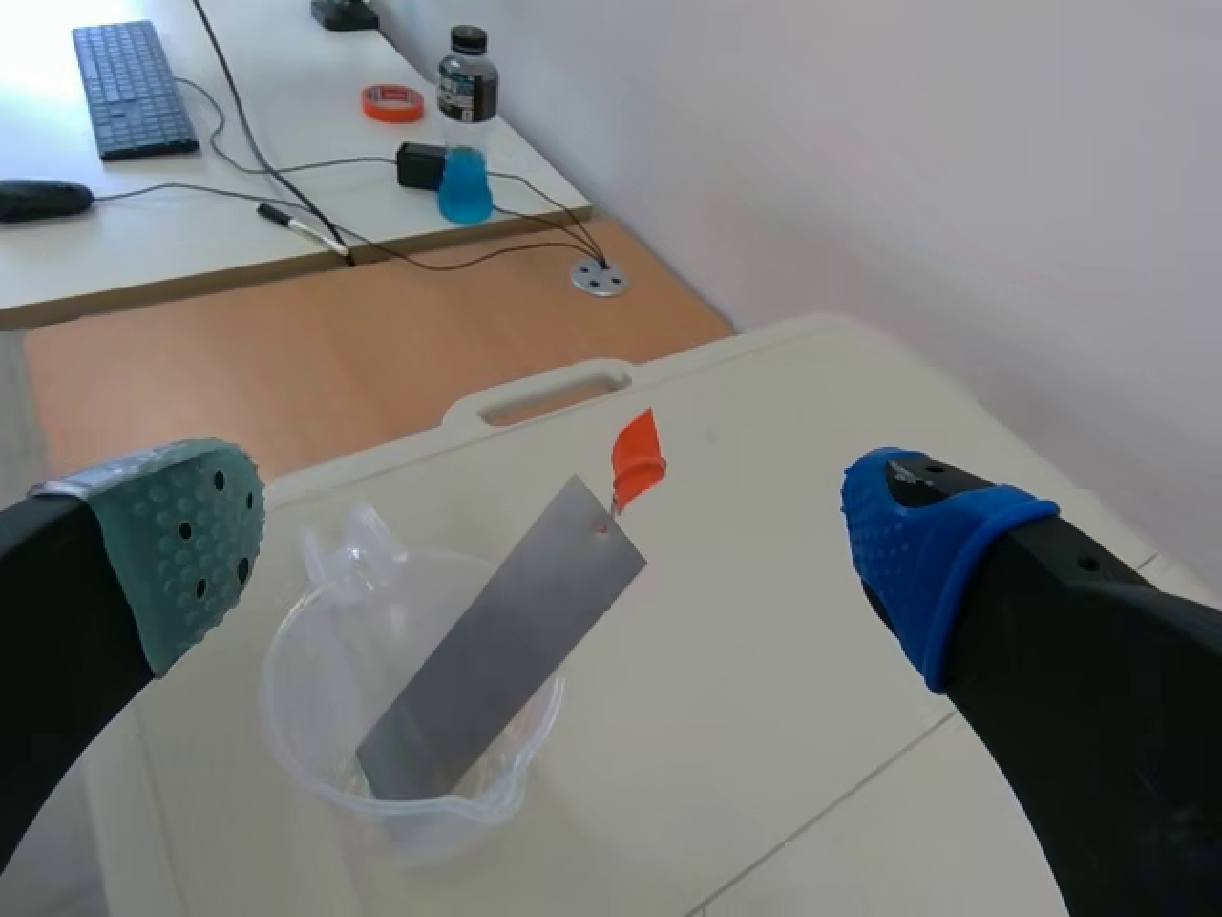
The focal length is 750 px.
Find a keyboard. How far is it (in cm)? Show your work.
Pixel: (138, 113)
Opposite edges: (87, 101), (172, 81)
Span in the image = √((172 − 87)² + (101 − 81)²) = 87 px
True span ≈ 11.0 cm
Distance from the camera = focal length × true span ÷ span in the image = 750 × 11.0 ÷ 87 = 94.8 cm
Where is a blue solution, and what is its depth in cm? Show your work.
Pixel: (464, 195)
Opposite edges: (464, 148), (464, 224)
Span in the image = 224 − 148 = 76 px
True span ≈ 9.1 cm
Distance from the camera = focal length × true span ÷ span in the image = 750 × 9.1 ÷ 76 = 89.8 cm
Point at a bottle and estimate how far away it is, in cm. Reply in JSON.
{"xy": [468, 85], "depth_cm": 82.3}
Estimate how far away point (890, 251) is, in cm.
69.8
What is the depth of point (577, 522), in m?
0.249
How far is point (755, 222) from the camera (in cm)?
82.6
